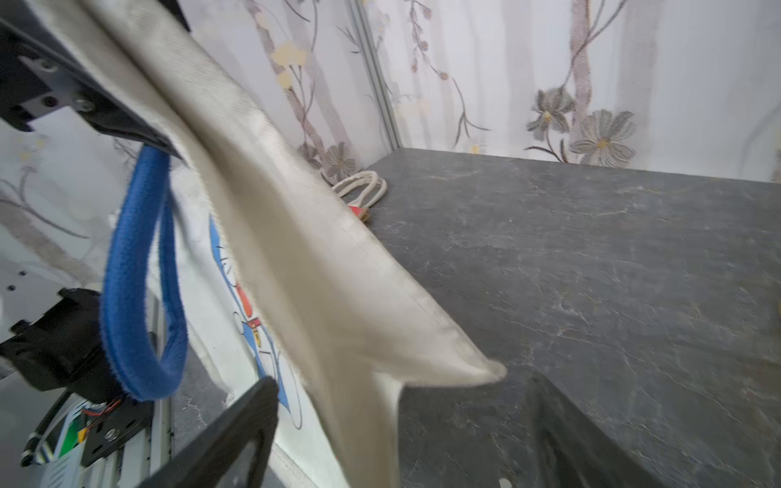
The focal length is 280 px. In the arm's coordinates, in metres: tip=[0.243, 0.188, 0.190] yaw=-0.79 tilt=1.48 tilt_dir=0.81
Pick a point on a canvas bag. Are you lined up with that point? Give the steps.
Canvas bag: pixel (120, 39)
Going straight down, the gripper lands: below the image
Offset right in the image ≈ -0.080 m
Offset up in the image ≈ 0.077 m
Image right, in the arm's axes = (cos(yaw), sin(yaw)) = (cos(-0.79), sin(-0.79)) = (0.704, -0.710)
Image up, in the arm's axes = (-sin(yaw), cos(yaw)) = (0.710, 0.704)
Move = offset right × image right + offset up × image up = -0.080 × (0.704, -0.710) + 0.077 × (0.710, 0.704) = (-0.002, 0.111) m
Goal = tip + move = (0.243, 0.188) + (-0.002, 0.111) = (0.241, 0.299) m
Length of the move = √((-0.002)² + 0.111²) = 0.111 m
Lined up (within 0.02 m)? 0.111 ≥ 0.02, so no
